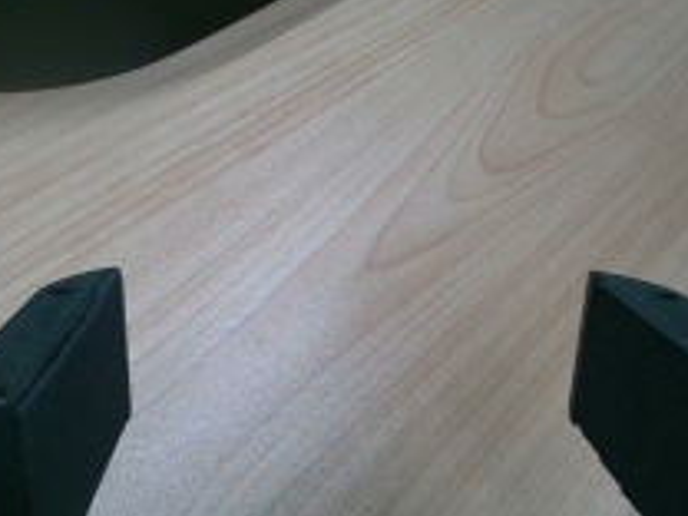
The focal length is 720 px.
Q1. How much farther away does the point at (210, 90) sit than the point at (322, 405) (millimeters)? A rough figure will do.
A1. Around 61 mm.

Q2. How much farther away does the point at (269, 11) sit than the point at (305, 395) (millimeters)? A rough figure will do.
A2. Around 88 mm.

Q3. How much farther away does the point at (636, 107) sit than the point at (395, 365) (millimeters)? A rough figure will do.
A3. Around 62 mm.

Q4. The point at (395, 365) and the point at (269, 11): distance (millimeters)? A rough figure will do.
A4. Around 134 mm.

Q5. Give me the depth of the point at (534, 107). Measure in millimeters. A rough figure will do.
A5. Around 206 mm.

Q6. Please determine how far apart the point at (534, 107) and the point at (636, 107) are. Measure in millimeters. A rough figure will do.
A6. Around 29 mm.

